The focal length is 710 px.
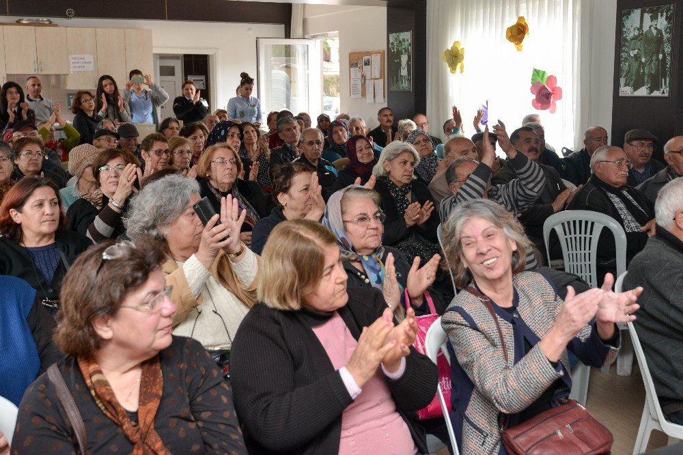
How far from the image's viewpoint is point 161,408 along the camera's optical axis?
1645mm

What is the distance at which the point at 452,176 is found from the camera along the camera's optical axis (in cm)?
423

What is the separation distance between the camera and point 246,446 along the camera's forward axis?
1.90 metres

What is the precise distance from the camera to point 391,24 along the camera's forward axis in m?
10.0

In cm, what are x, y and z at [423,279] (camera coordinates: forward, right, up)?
(272, 31, -20)

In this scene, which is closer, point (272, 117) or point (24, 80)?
point (272, 117)

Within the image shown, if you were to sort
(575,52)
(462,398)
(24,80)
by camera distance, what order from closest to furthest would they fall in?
(462,398) < (575,52) < (24,80)

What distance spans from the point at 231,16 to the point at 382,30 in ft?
10.9

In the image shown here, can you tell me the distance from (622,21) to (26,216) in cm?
580

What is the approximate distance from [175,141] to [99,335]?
3987 mm

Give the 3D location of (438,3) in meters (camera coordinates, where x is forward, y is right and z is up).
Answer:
(9.22, 1.25, 2.90)

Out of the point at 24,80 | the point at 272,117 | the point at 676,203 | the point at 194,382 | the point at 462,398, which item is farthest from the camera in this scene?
the point at 24,80

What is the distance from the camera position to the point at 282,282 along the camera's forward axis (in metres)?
1.84

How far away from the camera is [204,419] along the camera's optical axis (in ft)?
5.53

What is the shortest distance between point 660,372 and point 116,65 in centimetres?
1053

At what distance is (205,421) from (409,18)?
28.5 ft

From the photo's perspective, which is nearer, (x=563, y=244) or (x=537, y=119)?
(x=563, y=244)

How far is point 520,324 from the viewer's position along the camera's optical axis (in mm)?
2082

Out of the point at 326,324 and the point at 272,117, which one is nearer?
the point at 326,324

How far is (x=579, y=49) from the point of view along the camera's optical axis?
728 cm

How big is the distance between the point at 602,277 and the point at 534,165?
0.78m

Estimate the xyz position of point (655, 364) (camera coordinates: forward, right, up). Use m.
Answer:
(2.43, 1.07, -0.47)

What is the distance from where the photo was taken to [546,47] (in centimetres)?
771
